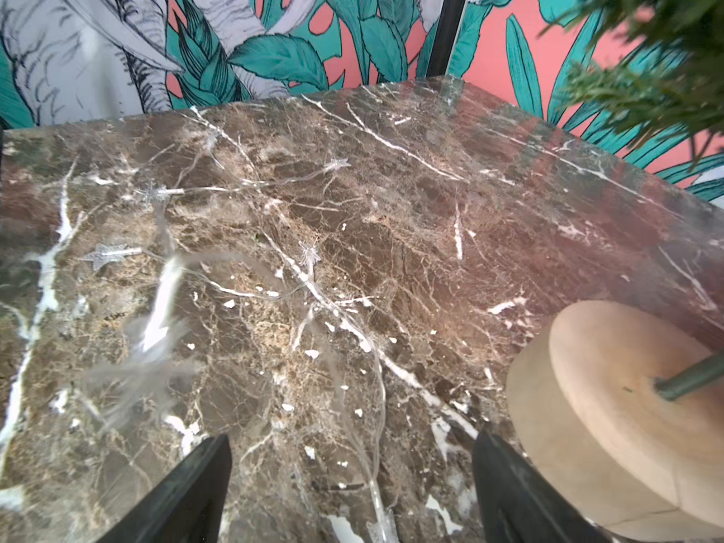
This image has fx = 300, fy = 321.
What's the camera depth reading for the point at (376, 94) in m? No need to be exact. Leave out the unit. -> 0.52
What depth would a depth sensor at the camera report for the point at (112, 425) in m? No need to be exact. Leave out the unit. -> 0.15
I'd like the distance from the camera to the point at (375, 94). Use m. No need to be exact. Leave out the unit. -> 0.51
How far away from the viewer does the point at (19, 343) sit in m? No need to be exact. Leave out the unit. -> 0.17
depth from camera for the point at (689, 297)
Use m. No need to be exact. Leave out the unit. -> 0.29
